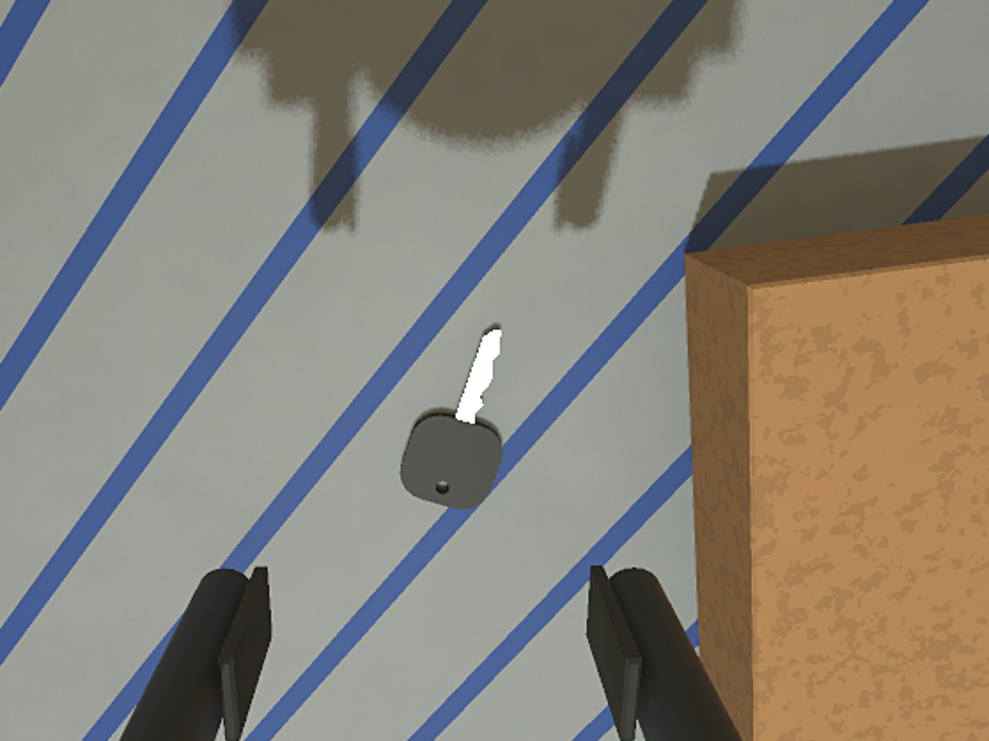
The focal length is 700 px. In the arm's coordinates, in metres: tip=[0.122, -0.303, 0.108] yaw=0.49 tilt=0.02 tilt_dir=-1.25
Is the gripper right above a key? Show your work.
Key: pixel (456, 444)
Going straight down, the gripper lands at: (428, 384)
Offset right in the picture ≈ 0.008 m
Offset up in the picture ≈ -0.017 m
Picture right, in the arm's axes = (cos(yaw), sin(yaw)) = (cos(0.49), sin(0.49)) = (0.882, 0.471)
Picture up, in the arm's axes = (-sin(yaw), cos(yaw)) = (-0.471, 0.882)
Move = offset right × picture right + offset up × picture up = 0.008 × (0.882, 0.471) + (-0.017) × (-0.471, 0.882) = (0.015, -0.011) m
Goal = tip + move = (0.122, -0.303) + (0.015, -0.011) = (0.137, -0.314) m
Length of the move = √(0.015² + (-0.011)²) = 0.019 m
Lined up (within 0.02 m)? 0.019 < 0.02, so yes
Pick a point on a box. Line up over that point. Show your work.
Box: pixel (844, 484)
Going straight down, the gripper lands at: (428, 384)
Offset right in the picture ≈ 0.093 m
Offset up in the picture ≈ -0.010 m
Picture right, in the arm's axes = (cos(yaw), sin(yaw)) = (cos(0.49), sin(0.49)) = (0.882, 0.471)
Picture up, in the arm's axes = (-sin(yaw), cos(yaw)) = (-0.471, 0.882)
Move = offset right × picture right + offset up × picture up = 0.093 × (0.882, 0.471) + (-0.010) × (-0.471, 0.882) = (0.087, 0.035) m
Goal = tip + move = (0.122, -0.303) + (0.087, 0.035) = (0.209, -0.268) m
Length of the move = √(0.087² + 0.035²) = 0.094 m
Already lined up (within 0.02 m)? 0.094 ≥ 0.02, so no
